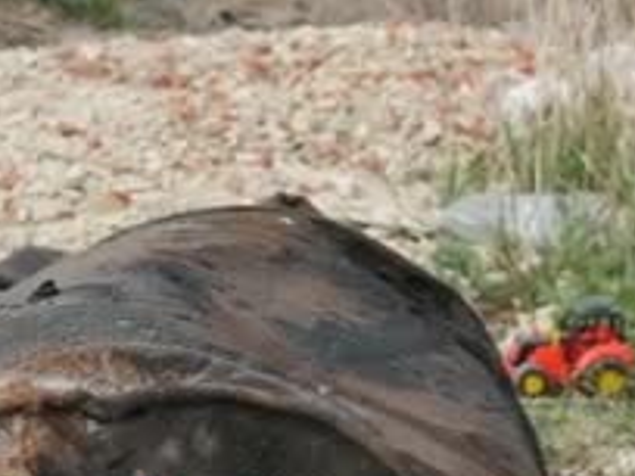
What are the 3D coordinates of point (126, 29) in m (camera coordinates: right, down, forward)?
(-1.02, -1.11, 12.42)

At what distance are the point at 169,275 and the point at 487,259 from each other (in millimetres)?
3324

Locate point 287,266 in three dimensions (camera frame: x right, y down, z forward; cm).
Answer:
(-3, 3, 221)

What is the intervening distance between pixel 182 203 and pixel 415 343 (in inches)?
176

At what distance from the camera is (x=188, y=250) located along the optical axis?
7.09 ft

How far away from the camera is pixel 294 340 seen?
1.92 metres

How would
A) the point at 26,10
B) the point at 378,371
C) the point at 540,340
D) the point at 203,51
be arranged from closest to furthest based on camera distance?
1. the point at 378,371
2. the point at 540,340
3. the point at 203,51
4. the point at 26,10

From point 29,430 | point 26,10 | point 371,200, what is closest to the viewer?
point 29,430

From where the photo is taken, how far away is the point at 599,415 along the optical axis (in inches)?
168

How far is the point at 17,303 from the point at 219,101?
5.78m

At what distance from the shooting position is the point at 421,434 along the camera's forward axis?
5.91 feet

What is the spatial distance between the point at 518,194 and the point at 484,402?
3821mm

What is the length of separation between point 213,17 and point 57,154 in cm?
683

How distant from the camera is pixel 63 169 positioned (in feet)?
23.0

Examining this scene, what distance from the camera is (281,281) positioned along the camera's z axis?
2.13 m

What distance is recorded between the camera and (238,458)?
65.3 inches

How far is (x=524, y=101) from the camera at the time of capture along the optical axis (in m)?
6.51

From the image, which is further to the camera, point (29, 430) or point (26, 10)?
point (26, 10)

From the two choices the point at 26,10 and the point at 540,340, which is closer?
the point at 540,340

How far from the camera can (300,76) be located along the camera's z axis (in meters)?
8.05

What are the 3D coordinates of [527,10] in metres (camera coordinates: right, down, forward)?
(0.59, -0.64, 6.51)

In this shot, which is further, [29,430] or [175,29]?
[175,29]

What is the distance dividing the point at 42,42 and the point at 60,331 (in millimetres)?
9254
